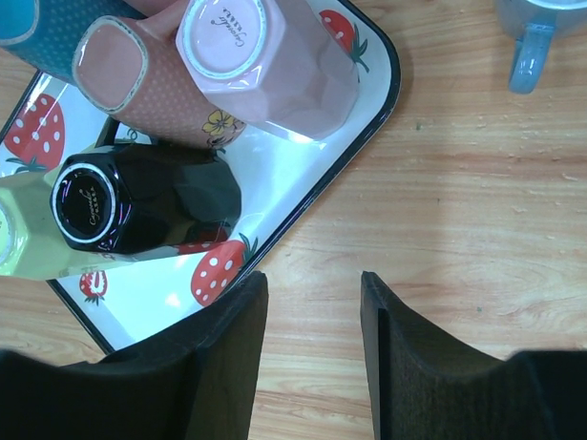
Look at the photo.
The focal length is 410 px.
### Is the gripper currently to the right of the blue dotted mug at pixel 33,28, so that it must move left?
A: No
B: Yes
B

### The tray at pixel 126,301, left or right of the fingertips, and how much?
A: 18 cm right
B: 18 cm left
B

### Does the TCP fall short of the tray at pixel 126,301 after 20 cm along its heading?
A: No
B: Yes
A

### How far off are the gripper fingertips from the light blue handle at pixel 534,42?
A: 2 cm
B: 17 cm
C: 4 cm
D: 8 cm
B

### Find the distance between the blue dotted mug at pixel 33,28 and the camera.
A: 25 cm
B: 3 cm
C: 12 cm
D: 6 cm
A

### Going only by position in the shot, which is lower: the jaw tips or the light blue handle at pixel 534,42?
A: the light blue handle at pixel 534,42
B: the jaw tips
B

